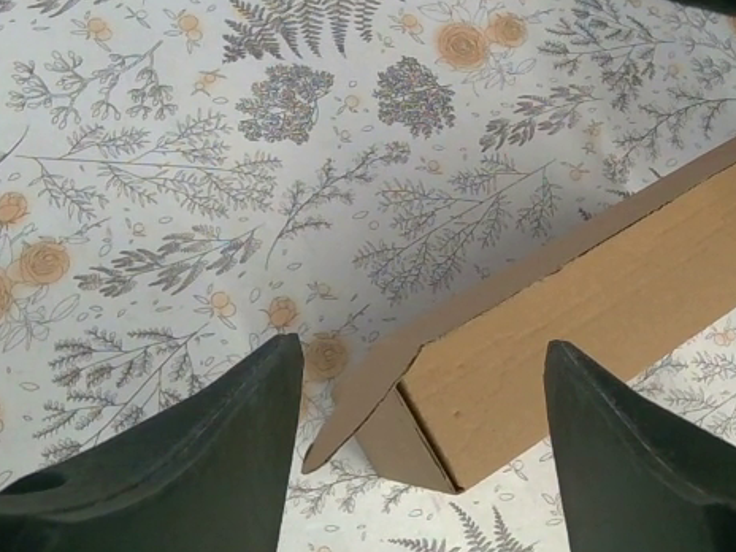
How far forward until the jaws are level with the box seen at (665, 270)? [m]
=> Around 0.102 m.
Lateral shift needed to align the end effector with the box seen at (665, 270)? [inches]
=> 3.9 in right.
